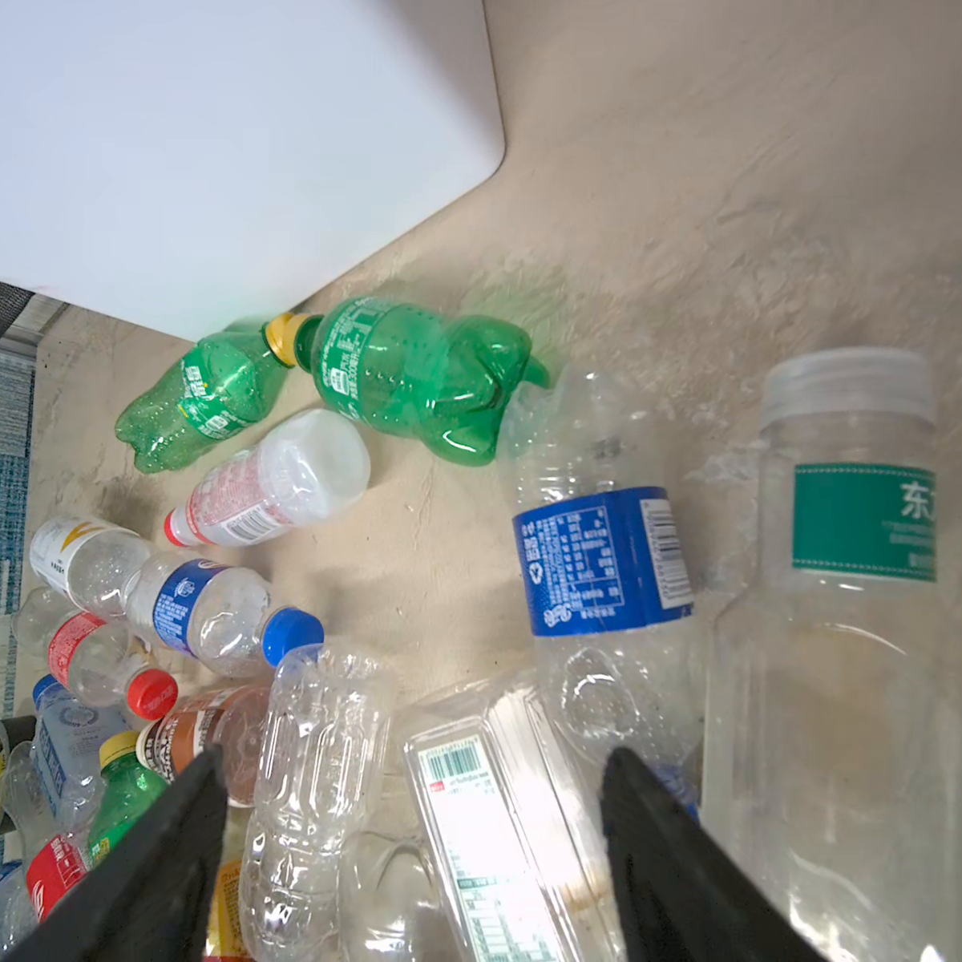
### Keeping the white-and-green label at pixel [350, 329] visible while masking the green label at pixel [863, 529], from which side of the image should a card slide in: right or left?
right

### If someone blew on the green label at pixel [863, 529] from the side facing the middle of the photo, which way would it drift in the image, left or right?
right

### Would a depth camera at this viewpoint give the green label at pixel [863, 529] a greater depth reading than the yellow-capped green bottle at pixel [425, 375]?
no

